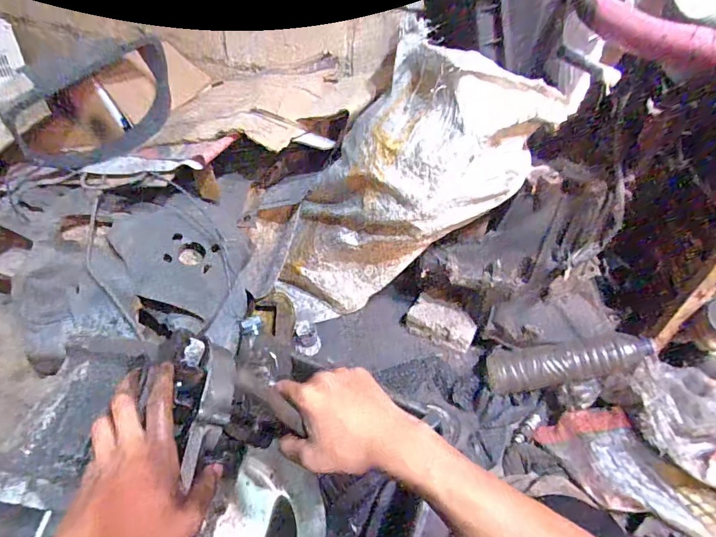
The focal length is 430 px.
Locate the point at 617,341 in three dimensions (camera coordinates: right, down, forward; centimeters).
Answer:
(50.7, 14.3, 85.9)

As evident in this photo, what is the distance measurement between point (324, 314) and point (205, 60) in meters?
0.834

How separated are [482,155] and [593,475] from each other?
60.9 cm

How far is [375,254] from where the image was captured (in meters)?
0.959

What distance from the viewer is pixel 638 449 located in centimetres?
77.2

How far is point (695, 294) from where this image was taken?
2.590ft

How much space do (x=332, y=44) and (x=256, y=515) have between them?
107.1 cm

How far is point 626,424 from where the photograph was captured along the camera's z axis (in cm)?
80.1

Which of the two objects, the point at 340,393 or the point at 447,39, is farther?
the point at 447,39

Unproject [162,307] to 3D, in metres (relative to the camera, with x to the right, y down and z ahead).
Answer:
(-0.393, 0.078, 0.852)

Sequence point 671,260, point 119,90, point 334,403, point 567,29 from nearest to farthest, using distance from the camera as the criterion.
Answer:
point 334,403 < point 567,29 < point 671,260 < point 119,90

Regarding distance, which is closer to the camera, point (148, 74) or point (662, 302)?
point (662, 302)

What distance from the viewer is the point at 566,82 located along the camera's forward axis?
0.754 metres

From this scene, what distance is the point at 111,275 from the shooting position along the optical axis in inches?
32.91

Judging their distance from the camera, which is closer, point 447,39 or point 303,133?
point 447,39

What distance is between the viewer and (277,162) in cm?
95.3

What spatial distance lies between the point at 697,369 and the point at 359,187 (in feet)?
2.542

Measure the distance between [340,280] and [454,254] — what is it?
265 millimetres

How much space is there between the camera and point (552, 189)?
2.755ft

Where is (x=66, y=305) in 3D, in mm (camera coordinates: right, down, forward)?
(-582, 73, 842)

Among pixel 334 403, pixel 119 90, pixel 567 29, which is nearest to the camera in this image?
pixel 334 403

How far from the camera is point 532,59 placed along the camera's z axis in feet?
2.291

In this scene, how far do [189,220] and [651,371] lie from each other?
3.147 ft
